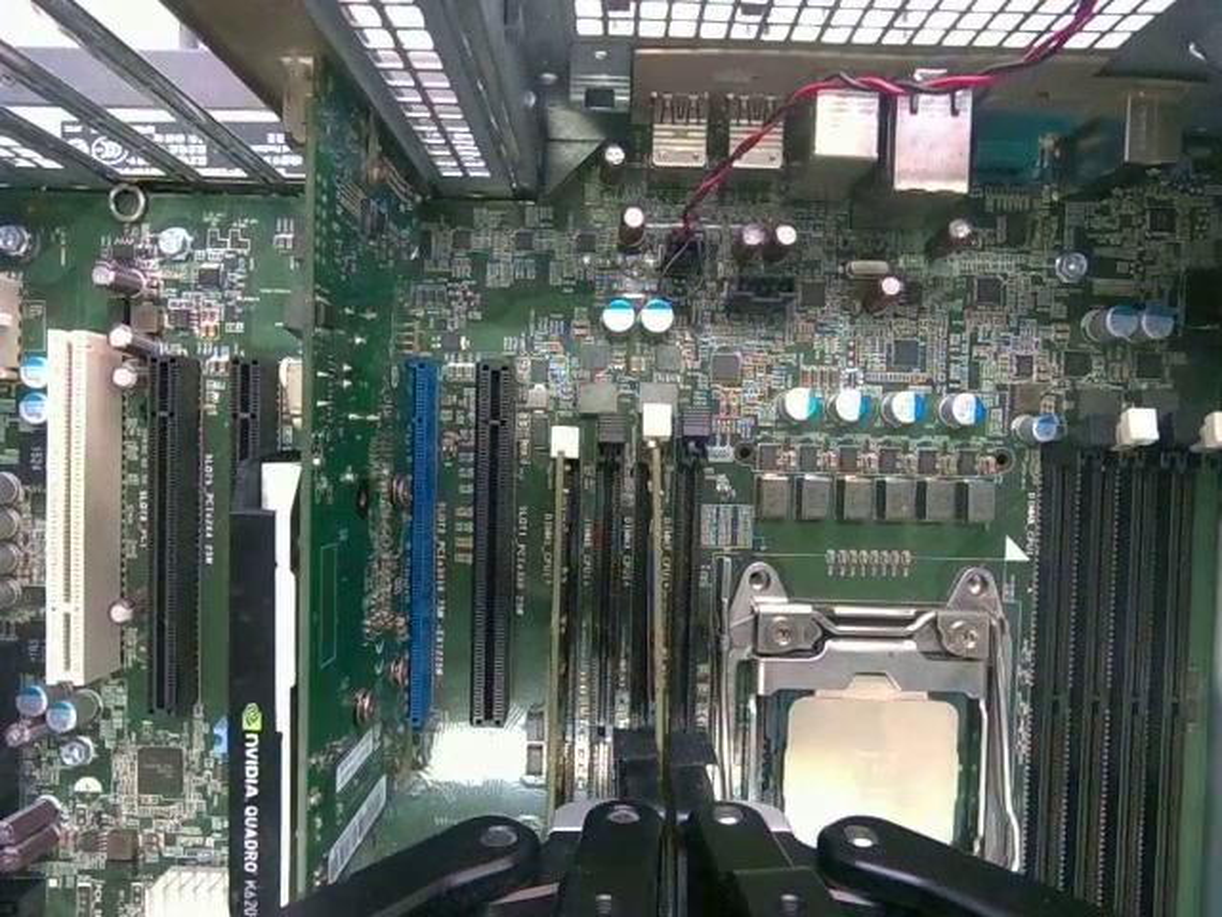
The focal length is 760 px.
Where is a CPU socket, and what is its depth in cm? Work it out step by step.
Position in the image: (871, 736)
Edge pixels: (716, 710), (1010, 717)
Size in the image = √((1010 − 716)² + (717 − 710)²) = 294 px
Physical size ≈ 7.5 cm
Depth = focal length × physical size ÷ size in the image = 760 × 7.5 ÷ 294 = 19.4 cm
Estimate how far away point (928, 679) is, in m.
0.188
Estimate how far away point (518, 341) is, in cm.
19.3
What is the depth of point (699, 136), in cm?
17.6
